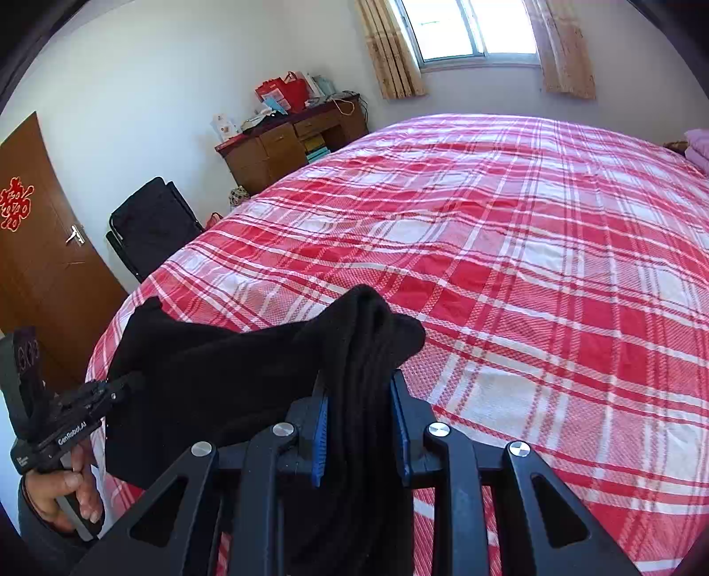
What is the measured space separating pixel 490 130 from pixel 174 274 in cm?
89.0

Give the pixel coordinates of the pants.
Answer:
(222, 372)

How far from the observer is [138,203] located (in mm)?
1331

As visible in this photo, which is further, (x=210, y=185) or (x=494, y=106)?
(x=210, y=185)

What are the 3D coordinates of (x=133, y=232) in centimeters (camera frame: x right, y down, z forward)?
(-151.6, -49.6, 133.5)

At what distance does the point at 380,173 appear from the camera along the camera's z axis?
1.631 ft

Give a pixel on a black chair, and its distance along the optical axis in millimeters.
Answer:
(150, 226), 1413 millimeters

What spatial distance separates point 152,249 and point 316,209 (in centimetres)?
165.3

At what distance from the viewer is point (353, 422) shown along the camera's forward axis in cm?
10.2

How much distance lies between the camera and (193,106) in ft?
4.57

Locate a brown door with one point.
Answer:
(40, 247)

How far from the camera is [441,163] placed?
46.9 cm

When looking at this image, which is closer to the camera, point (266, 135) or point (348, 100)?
point (266, 135)

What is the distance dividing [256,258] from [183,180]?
6.237ft

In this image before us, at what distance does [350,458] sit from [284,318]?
0.637 feet

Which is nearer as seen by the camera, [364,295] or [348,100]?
[364,295]

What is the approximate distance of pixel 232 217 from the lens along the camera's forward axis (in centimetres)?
52.4

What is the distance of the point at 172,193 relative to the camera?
4.934 ft

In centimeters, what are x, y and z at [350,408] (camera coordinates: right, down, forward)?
(-0.3, 4.2, 10.4)

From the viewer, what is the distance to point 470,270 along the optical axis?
239 mm
